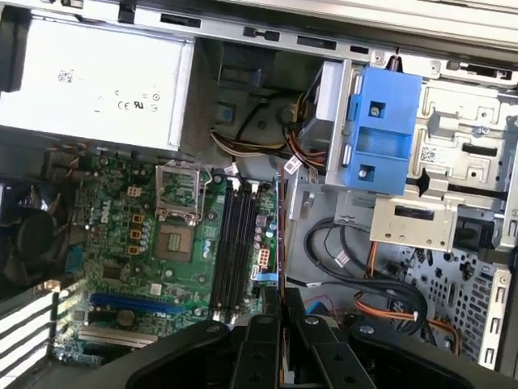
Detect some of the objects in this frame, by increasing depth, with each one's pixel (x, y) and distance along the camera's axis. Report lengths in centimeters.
1. blue plastic drive bracket: [383, 115]; 21.5 cm
2. black cooling fan: [34, 215]; 26.4 cm
3. black cable: [429, 334]; 28.4 cm
4. orange wire: [384, 314]; 32.5 cm
5. orange wire: [371, 256]; 32.6 cm
6. black cable: [406, 293]; 32.7 cm
7. black RAM slot: [247, 236]; 36.4 cm
8. black RAM slot: [222, 257]; 36.5 cm
9. green motherboard: [146, 265]; 37.0 cm

